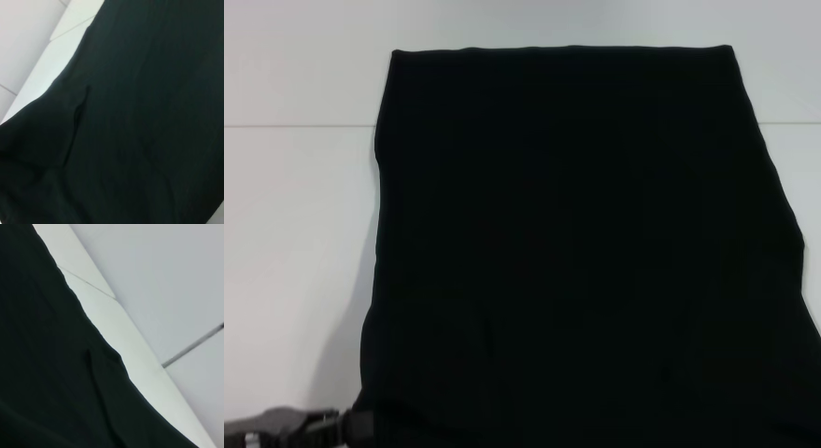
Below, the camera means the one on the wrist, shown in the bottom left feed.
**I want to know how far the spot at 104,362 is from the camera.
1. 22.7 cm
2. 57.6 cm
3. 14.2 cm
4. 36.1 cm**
2

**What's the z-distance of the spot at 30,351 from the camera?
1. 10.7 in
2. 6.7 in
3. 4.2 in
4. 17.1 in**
4

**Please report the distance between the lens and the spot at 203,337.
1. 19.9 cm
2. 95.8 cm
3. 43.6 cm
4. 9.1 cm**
2

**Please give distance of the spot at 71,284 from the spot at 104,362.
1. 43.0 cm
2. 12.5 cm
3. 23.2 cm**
3

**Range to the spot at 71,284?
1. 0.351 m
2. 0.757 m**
2

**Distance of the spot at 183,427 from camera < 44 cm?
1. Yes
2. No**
2

